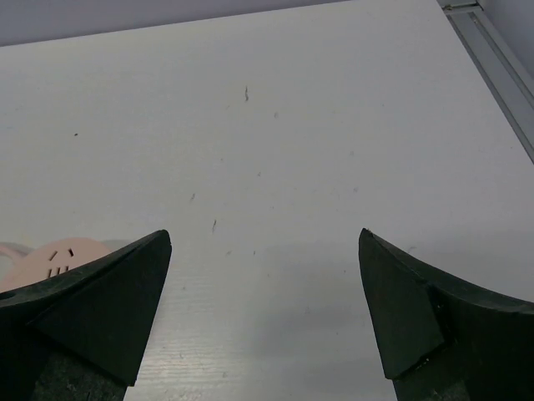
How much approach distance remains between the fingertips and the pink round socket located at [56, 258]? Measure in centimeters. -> 3.6 centimeters.
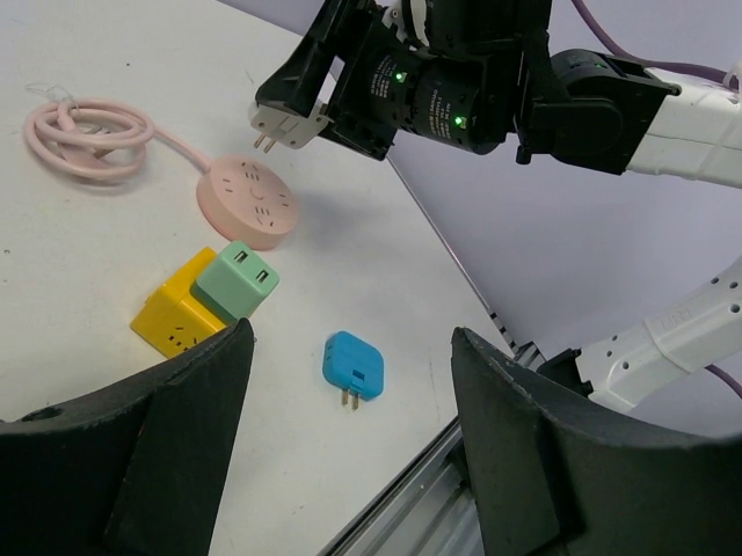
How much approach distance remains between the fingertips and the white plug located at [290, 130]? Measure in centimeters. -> 29.8 centimeters.
